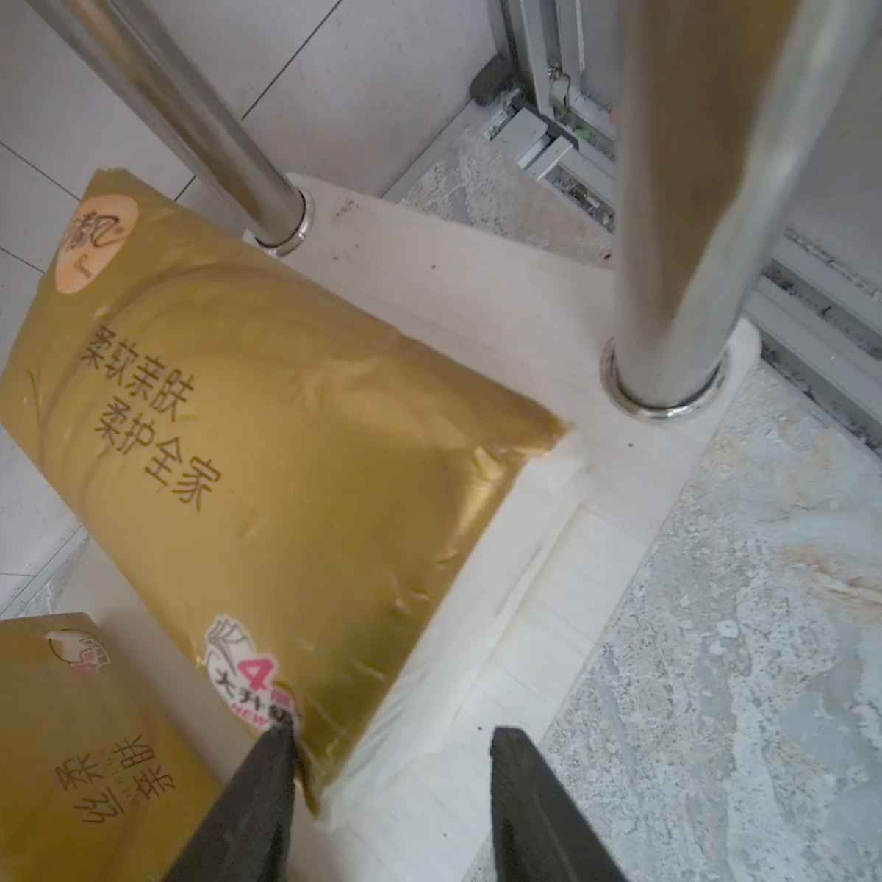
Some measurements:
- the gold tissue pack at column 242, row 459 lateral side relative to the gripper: left
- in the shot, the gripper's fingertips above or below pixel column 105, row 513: below
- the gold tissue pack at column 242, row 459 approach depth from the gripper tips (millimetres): 25
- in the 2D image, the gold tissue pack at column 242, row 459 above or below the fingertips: above
